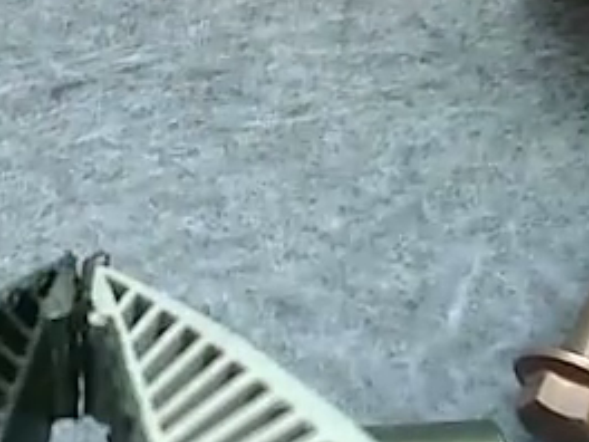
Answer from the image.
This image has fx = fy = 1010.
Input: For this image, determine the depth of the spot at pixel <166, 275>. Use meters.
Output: around 0.193 m
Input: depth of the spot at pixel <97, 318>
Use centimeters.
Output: around 12.1 cm
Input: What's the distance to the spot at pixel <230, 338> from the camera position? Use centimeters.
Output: around 11.3 cm
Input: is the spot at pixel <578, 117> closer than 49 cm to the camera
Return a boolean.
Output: true
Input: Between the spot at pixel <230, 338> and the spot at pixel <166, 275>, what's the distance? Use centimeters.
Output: around 8.2 cm
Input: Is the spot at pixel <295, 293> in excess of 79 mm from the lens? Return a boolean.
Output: true
